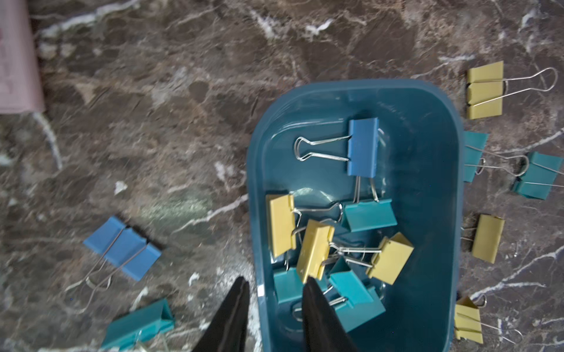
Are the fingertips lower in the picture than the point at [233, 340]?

no

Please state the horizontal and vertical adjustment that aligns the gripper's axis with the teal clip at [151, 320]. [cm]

left 10.8 cm, then down 9.5 cm

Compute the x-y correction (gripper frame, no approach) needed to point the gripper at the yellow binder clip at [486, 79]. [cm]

right 22.0 cm, then up 7.9 cm

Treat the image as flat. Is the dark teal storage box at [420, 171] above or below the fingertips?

above

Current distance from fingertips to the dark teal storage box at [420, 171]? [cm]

around 16.0 cm

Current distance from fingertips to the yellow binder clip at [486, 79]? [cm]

around 28.5 cm

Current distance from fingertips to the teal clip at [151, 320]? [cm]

around 14.9 cm

